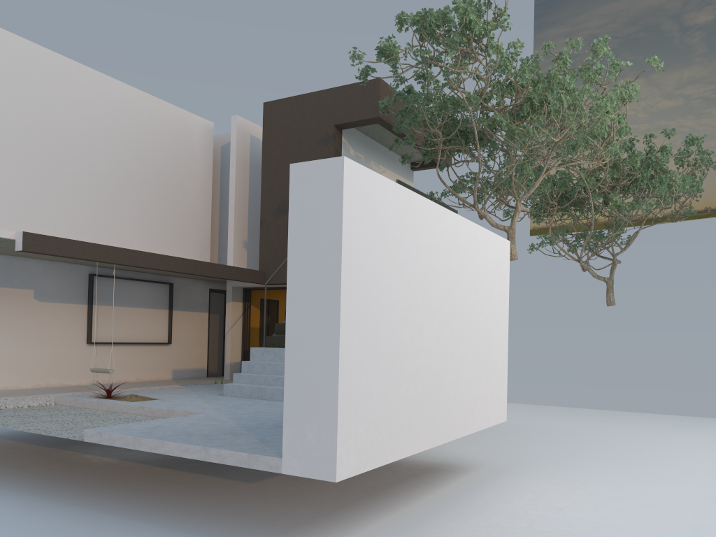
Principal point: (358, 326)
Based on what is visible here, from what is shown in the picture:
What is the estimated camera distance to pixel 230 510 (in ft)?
19.4

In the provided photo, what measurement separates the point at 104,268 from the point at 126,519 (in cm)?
722

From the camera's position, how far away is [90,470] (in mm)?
7481

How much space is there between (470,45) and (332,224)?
16.5 ft

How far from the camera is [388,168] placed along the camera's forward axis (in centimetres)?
1388

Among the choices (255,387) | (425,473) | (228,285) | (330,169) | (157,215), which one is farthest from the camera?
(228,285)

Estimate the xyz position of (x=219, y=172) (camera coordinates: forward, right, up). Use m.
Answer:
(14.84, -3.34, 3.71)

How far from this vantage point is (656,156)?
14046 millimetres

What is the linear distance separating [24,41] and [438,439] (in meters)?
9.53

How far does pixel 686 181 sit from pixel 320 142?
7.70 metres

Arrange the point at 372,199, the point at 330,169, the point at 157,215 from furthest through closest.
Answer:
the point at 157,215 > the point at 372,199 > the point at 330,169

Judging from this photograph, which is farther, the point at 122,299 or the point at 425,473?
the point at 122,299

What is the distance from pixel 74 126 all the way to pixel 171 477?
7180 millimetres

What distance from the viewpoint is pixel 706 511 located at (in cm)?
629

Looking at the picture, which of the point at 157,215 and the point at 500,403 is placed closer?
the point at 500,403

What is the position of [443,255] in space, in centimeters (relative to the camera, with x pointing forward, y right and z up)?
(613, 85, 71)

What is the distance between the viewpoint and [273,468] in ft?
15.5

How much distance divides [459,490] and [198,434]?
2.99 m

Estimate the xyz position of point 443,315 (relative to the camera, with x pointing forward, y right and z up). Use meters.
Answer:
(6.16, 0.85, 0.11)

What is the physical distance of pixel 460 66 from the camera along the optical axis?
858 cm

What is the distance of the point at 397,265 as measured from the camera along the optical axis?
17.2ft

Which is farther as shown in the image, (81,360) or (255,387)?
(81,360)

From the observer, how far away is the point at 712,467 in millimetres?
8576
